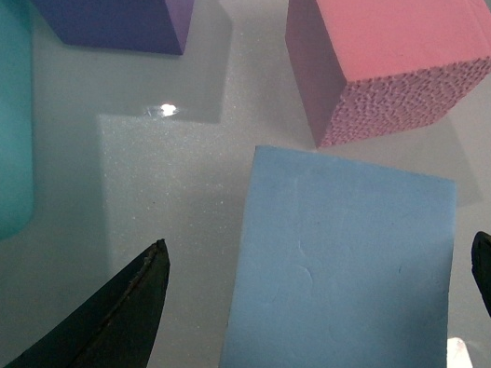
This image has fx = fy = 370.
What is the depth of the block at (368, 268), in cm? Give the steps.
True span: about 5.5 cm
Opposite edges: (238, 260), (449, 274)
Span in the image = sqrt((449 - 238)^2 + (274 - 260)^2) = 211 px
Distance = focal length * true span / span in the image = 370 * 5.5 / 211 = 9.6 cm
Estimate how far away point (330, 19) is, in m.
0.124
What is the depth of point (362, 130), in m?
0.162
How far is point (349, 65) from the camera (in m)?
0.118
